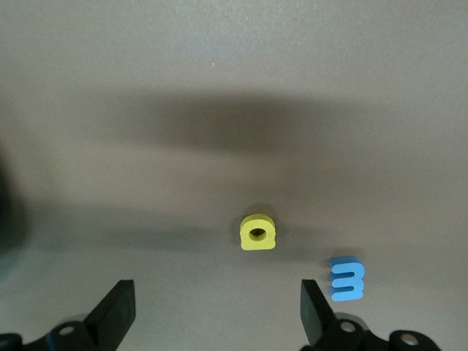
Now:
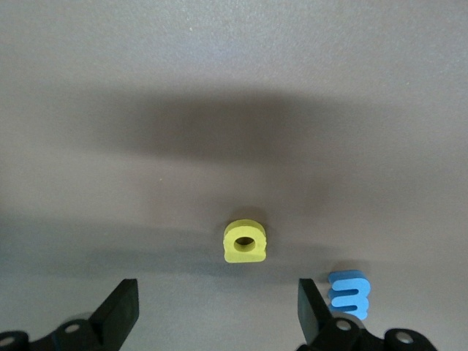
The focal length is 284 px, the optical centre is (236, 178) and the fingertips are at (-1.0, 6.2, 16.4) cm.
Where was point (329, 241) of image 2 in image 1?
[329, 231]
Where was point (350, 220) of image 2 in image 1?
[347, 213]
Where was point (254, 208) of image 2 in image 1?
[264, 204]
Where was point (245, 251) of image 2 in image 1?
[258, 241]
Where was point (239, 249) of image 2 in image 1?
[253, 238]
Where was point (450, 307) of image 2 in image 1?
[436, 287]
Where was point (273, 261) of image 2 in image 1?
[281, 248]
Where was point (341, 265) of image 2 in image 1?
[340, 251]
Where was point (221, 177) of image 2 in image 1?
[234, 172]
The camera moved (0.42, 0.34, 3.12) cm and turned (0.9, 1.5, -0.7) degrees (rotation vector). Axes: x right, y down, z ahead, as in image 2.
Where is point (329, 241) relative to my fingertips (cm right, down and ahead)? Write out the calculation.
Match in image 1: (329, 231)
Lens distortion: small
Without the rotation = (329, 231) rotated by (-0.9, -1.5, 0.7) degrees = (320, 236)
Disparity in x = 320 - 329 = -9 px, too small to triangulate
Depth ≈ 16.6 cm
Right of the camera = (x - centre x) * depth / focal length = (329 - 236) * 16.6 / 284 = 5.4 cm
Down from the camera = (y - centre y) * depth / focal length = (241 - 178) * 16.6 / 284 = 3.7 cm
From the fingertips = (right, down, depth) - fingertips = (5.4, 3.7, 16.6) - (-1.0, 6.2, 16.4) = (6.4, -2.5, 0.2) cm
Between the fingers? no
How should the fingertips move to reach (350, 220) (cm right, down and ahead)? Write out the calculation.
Match in image 1: (347, 213)
Lens distortion: small
Without the rotation = (347, 213) rotated by (-0.9, -1.5, 0.7) degrees = (338, 218)
Disparity in x = 338 - 350 = -12 px
Pixels from centre = 338 - 236 = 102 px
Depth = (focal length * move right - pixels from centre * move ahead) / disparity = (284 * 0.42 - 102 * 3.12) / (-12) = (119.28 - 318.24) / (-12) = -198.96 / (-12) = 16.6 cm
Right of the camera = (x - centre x) * depth / focal length = (350 - 236) * 16.6 / 284 = 6.7 cm
Down from the camera = (y - centre y) * depth / focal length = (220 - 178) * 16.6 / 284 = 2.5 cm
From the fingertips = (right, down, depth) - fingertips = (6.7, 2.5, 16.6) - (-1.0, 6.2, 16.4) = (7.7, -3.7, 0.2) cm
Between the fingers? no
